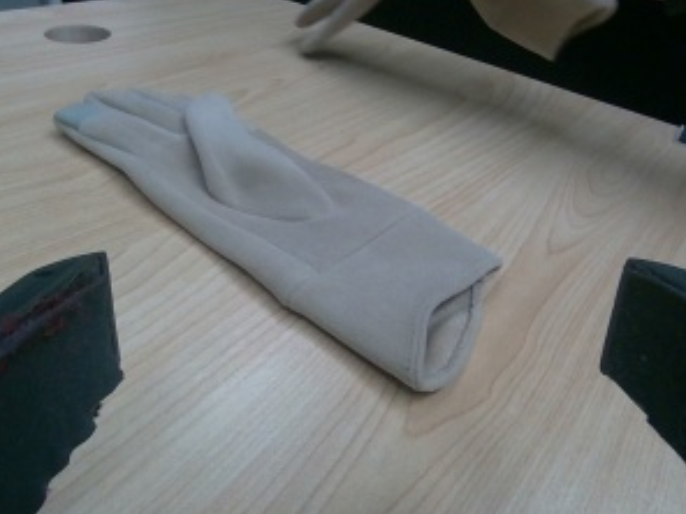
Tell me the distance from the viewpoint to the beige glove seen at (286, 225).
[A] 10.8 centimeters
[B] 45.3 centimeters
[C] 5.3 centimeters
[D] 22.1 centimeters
D
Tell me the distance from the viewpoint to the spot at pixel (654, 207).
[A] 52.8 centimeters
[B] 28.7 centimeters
B
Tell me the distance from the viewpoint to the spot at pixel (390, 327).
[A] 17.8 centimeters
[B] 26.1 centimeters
A
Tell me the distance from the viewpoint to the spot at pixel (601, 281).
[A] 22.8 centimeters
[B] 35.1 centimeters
A
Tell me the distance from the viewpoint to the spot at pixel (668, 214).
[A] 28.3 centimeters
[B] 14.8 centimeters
A
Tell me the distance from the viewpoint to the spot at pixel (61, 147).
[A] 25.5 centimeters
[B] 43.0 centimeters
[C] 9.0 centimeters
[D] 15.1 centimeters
A
